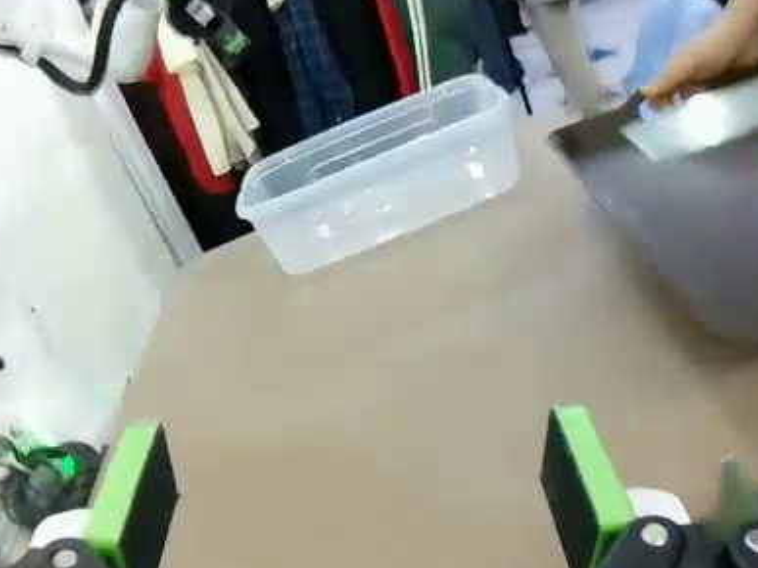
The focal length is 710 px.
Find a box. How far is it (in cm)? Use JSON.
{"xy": [382, 175], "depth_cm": 73.7}
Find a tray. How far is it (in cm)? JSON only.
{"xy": [757, 224], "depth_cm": 39.9}
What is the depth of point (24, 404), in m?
0.879
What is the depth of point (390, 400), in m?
0.519
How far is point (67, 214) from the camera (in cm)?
191.0
